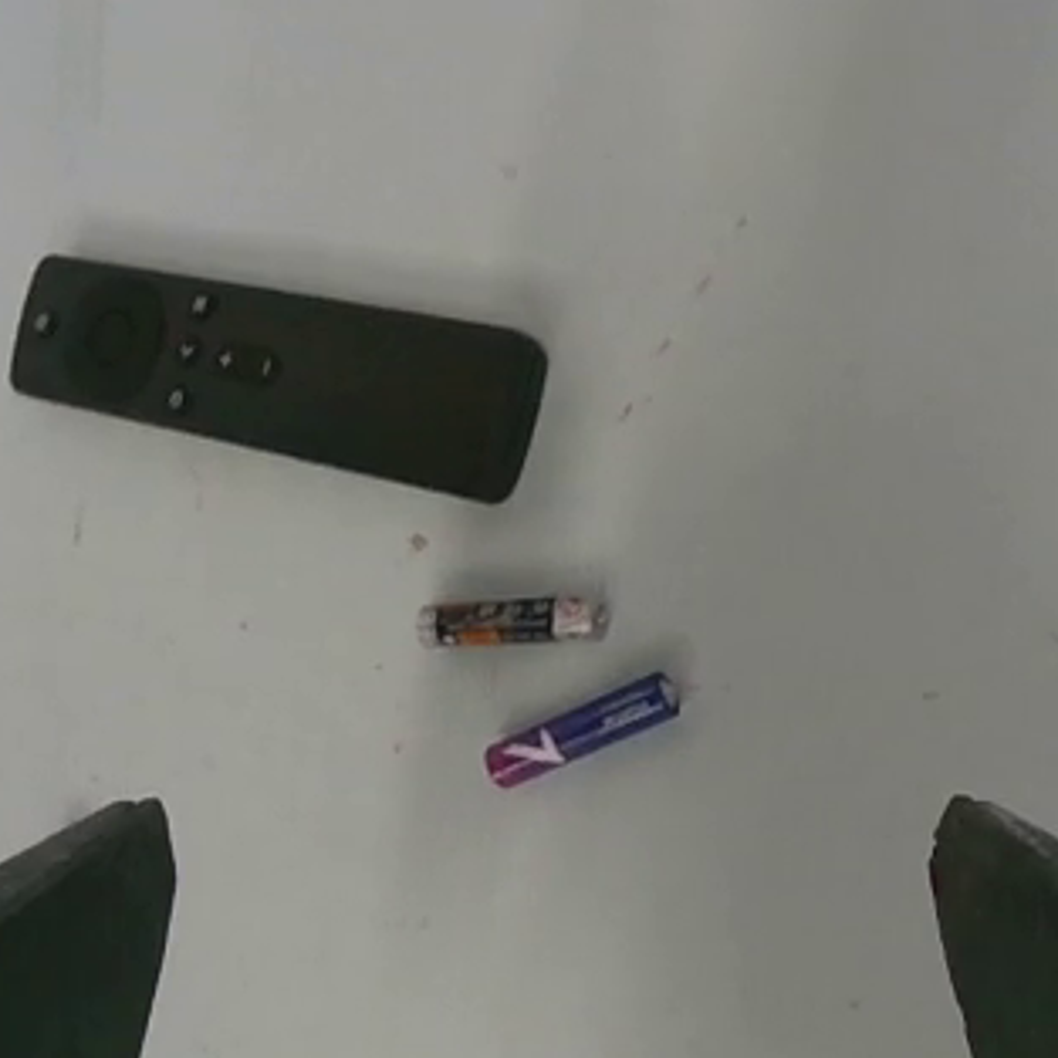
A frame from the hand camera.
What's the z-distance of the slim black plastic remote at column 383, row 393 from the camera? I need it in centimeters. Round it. Around 30 cm.
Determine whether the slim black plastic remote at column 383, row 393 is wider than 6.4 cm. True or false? False.
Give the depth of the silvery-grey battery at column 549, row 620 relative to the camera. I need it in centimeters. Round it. Around 28 cm.
